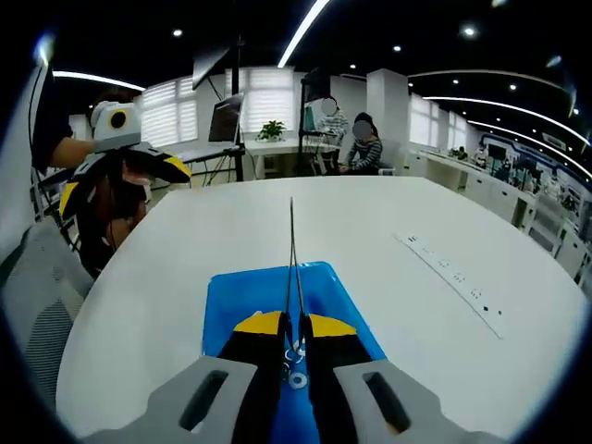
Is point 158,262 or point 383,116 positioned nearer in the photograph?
point 158,262

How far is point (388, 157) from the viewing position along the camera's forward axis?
1.958 metres

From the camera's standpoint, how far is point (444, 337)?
0.470 feet

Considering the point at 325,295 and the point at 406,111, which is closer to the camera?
the point at 325,295

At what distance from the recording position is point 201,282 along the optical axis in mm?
232

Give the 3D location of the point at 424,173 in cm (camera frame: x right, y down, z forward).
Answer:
(190.9, -78.8, 241.3)

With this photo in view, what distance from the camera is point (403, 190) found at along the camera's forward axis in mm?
626

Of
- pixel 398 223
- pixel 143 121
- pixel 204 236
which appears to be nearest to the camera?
pixel 204 236

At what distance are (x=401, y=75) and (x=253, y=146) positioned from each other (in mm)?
3655

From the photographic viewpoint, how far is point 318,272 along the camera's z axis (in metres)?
0.193

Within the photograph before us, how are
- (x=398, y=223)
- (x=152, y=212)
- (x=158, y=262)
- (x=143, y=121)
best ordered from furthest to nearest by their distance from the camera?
(x=143, y=121), (x=152, y=212), (x=398, y=223), (x=158, y=262)

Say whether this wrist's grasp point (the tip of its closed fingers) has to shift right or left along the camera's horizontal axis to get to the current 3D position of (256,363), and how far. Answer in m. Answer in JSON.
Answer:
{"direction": "left", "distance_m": 0.019}

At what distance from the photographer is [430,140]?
162.76 inches

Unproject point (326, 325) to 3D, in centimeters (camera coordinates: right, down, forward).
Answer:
(1.5, 5.1, 9.0)

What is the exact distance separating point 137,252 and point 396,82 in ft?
15.227

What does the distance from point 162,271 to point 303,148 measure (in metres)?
2.001

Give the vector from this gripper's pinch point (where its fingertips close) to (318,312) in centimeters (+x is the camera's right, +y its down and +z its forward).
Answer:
(1.9, 3.1, 7.0)

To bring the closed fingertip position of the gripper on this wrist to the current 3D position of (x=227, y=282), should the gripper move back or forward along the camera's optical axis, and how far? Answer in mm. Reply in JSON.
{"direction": "forward", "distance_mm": 48}

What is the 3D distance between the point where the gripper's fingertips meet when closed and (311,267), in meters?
0.071

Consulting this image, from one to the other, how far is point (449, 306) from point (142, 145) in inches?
18.48

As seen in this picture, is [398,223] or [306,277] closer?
[306,277]

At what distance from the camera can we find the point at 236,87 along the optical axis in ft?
2.351

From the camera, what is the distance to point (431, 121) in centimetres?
392.2

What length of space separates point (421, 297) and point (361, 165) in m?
1.940

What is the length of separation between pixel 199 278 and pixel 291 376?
0.180 meters

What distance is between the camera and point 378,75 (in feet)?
9.497

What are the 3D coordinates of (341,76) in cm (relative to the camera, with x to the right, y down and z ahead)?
(104.3, -348.3, 348.6)
